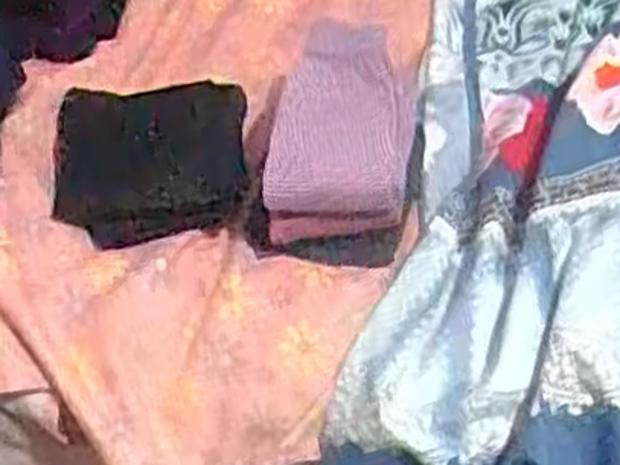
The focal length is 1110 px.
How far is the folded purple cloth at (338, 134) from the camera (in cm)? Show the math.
Opposite edges: (357, 26), (326, 237)
Actual size ≈ 12.3 cm
Size in pixels = √((357 - 326)² + (237 - 26)²) = 213 px
Distance = focal length × actual size / size in pixels = 1110 × 12.3 / 213 = 64.1 cm
